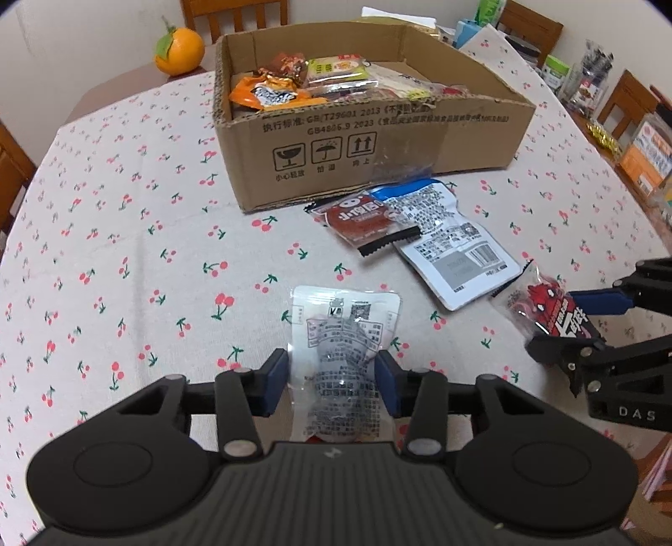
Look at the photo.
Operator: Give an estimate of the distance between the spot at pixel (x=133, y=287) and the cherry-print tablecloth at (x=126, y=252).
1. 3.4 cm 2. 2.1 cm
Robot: 1
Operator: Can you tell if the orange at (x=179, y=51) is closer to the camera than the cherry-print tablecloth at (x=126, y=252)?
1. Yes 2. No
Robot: 2
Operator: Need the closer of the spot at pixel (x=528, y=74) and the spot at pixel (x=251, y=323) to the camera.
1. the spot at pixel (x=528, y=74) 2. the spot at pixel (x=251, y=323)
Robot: 2
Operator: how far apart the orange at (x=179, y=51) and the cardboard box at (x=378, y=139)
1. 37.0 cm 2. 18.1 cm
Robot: 1
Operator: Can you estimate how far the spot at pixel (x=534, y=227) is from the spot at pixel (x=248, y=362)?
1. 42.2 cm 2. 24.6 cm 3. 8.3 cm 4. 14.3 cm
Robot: 2
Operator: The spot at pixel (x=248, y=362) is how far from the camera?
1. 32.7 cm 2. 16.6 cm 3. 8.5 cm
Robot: 2
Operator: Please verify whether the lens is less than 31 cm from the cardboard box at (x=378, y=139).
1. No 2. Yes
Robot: 2
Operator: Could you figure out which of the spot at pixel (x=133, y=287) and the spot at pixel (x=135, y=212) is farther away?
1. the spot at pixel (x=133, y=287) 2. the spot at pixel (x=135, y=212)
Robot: 2
